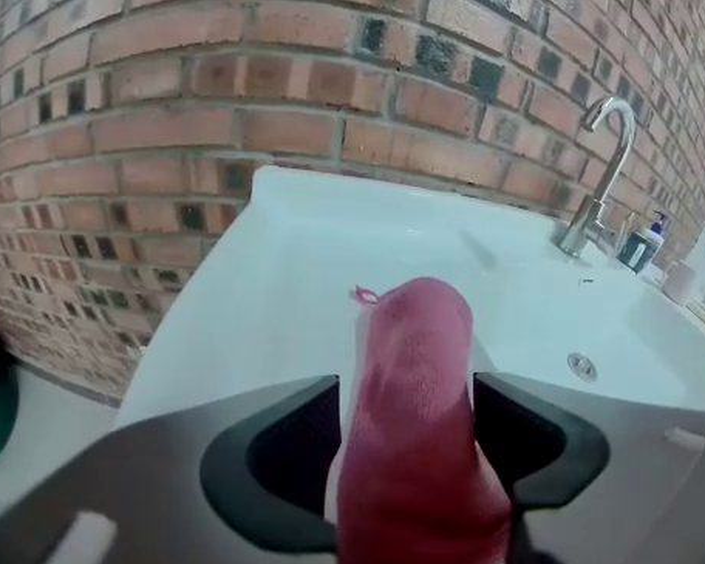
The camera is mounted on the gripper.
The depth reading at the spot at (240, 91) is 0.219 m.
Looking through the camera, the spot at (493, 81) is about 0.202 m away.
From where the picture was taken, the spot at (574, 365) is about 0.273 m away.
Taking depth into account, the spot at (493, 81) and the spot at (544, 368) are 0.427 m apart.
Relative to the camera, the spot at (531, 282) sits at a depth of 0.264 m.
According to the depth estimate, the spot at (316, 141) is 0.261 m from the camera.
